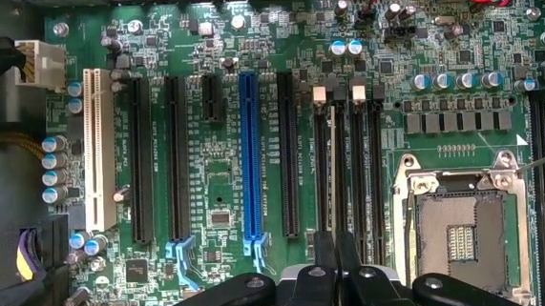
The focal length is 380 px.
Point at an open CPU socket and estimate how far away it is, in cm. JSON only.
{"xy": [463, 228], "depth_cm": 21.0}
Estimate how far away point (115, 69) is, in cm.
20.7
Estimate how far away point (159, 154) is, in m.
0.209
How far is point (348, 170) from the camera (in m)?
0.211
